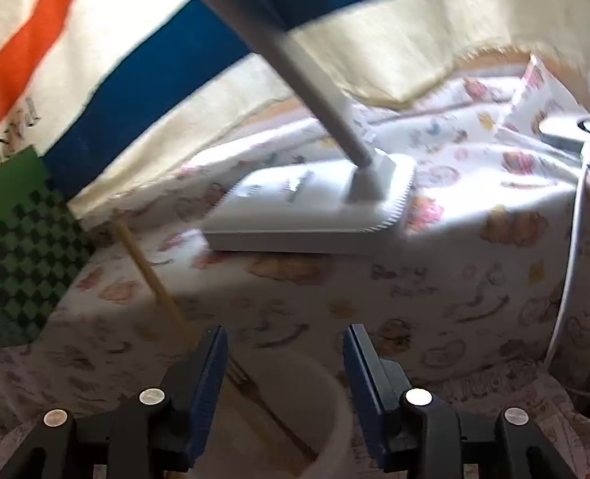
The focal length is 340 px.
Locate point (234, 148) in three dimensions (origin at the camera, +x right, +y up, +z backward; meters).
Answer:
(-0.050, 0.076, -0.271)

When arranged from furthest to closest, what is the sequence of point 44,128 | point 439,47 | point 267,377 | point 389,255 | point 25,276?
point 44,128, point 25,276, point 267,377, point 389,255, point 439,47

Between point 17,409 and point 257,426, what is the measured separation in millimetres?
429

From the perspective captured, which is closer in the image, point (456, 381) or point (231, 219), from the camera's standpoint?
point (231, 219)

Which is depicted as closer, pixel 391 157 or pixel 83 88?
pixel 391 157

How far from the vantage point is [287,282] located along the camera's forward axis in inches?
7.26

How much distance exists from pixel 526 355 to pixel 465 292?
0.372 ft

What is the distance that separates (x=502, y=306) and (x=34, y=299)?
356 mm

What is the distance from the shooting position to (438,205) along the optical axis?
0.181 meters

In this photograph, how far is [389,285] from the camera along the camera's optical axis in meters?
0.182

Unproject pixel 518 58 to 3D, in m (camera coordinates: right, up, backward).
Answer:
(0.210, 0.170, -0.231)

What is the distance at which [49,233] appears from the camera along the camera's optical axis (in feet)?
0.826

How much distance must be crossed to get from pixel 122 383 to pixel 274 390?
16.2 cm

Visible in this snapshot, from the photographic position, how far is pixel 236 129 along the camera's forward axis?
0.251 metres

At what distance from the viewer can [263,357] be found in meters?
0.197

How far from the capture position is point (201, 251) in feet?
0.744

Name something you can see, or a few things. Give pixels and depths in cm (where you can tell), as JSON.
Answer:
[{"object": "white cup", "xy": [286, 446]}, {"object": "wooden chopstick", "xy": [155, 276]}, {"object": "thin metal fork", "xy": [253, 397], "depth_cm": 18.5}]

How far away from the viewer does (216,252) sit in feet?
0.717
